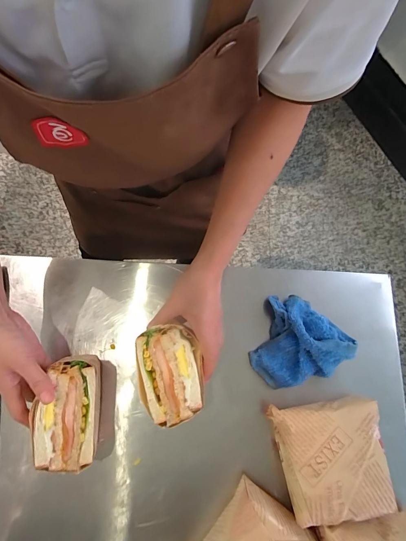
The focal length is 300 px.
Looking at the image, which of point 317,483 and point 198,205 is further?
point 198,205

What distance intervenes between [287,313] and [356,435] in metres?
0.169

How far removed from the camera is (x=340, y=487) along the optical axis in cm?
35.4

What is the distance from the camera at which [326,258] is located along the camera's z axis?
53.74 inches

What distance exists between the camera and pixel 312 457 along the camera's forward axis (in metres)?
0.365

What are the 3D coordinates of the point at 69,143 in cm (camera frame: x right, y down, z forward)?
(-12.0, -11.4, 26.7)

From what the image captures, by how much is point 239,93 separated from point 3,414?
1.686 feet

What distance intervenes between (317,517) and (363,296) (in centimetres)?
31.5

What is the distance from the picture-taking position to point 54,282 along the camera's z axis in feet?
1.568

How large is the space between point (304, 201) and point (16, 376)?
1.390 m

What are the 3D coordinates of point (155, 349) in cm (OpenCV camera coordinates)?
(-6.2, 10.4, 39.3)

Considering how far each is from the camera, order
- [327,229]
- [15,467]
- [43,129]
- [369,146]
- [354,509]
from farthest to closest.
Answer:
[369,146] > [327,229] > [15,467] > [354,509] > [43,129]

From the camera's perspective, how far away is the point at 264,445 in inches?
17.41

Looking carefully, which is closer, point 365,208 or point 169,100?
point 169,100

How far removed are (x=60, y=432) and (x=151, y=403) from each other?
113mm

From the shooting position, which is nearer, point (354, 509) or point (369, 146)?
point (354, 509)

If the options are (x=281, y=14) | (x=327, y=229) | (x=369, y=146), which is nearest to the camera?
(x=281, y=14)

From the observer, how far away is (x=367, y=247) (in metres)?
1.391

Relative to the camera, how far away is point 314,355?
1.369 ft

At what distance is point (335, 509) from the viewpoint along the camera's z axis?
0.349 m

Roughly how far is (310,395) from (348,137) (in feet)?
5.214

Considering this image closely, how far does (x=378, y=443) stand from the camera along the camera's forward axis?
36.8cm

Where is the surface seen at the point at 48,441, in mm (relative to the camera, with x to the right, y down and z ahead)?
(-187, 207, 361)
